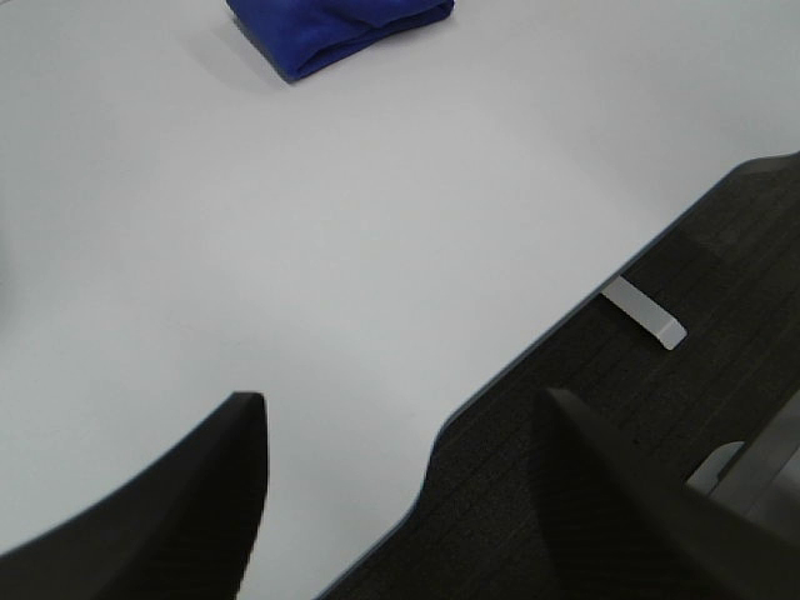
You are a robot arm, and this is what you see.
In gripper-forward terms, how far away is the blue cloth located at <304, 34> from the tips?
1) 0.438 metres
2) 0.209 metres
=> 1)
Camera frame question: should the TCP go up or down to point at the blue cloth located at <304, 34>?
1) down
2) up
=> 2)
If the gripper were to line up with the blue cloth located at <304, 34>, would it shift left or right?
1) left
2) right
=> 1)
